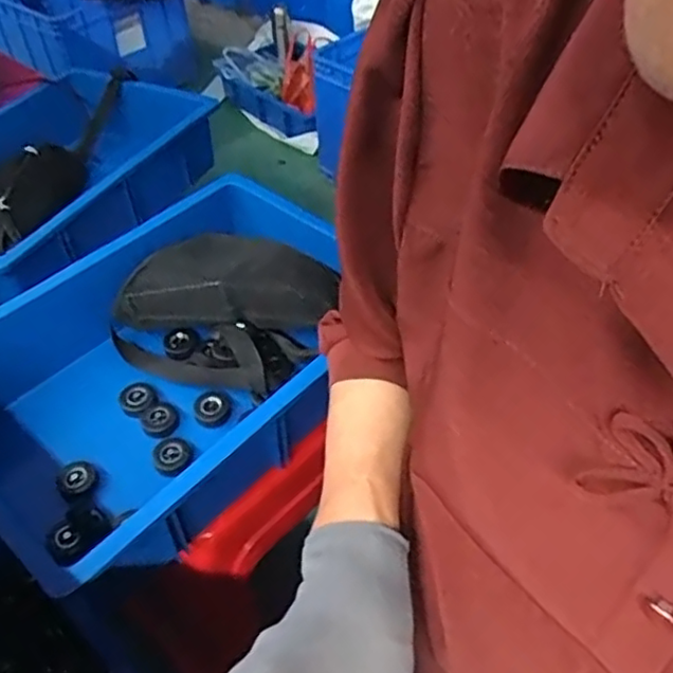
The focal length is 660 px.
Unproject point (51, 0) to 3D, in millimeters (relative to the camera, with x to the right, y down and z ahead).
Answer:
(-975, -1149, 2263)

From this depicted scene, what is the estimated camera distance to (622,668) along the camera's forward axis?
0.249 meters

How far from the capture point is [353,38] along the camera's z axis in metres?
1.686

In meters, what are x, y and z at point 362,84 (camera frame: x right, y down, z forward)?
(0.011, -0.111, 0.291)

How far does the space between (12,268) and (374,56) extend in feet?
2.091

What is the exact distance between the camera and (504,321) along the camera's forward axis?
0.259 meters

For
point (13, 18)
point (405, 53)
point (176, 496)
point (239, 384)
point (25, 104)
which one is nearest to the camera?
point (405, 53)

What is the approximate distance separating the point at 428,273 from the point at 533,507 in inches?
4.72

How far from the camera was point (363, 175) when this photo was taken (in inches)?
12.83

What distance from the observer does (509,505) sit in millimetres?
272

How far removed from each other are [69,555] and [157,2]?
1.802 m

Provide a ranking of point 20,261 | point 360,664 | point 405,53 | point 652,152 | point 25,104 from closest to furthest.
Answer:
point 652,152, point 405,53, point 360,664, point 20,261, point 25,104

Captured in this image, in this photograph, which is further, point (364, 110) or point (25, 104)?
point (25, 104)

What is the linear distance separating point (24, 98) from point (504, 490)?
101.3 centimetres

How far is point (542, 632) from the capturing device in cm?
29.1

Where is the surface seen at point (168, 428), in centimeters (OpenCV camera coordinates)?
(-17.4, 9.5, 68.5)

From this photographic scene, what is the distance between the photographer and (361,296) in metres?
0.370

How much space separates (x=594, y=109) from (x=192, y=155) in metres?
0.903

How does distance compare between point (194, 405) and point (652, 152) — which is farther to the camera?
point (194, 405)

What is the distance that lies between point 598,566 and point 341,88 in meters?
1.579

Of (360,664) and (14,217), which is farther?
(14,217)

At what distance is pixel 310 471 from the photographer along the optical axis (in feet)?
2.302

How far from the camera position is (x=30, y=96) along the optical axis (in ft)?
3.347
